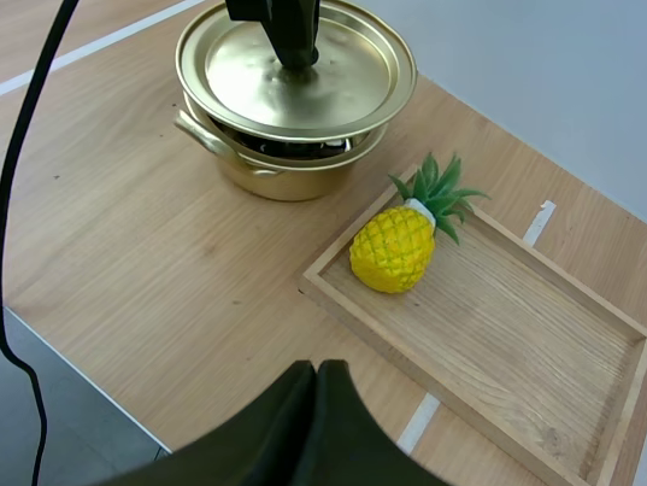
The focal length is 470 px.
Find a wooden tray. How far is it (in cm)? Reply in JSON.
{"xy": [515, 344], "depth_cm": 37.9}
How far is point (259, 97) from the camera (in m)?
0.33
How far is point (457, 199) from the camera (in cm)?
37.5
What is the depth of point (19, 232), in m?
0.34
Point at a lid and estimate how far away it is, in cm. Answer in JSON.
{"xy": [359, 85], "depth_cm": 35.6}
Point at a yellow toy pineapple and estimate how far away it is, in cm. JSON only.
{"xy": [390, 251], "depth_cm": 33.1}
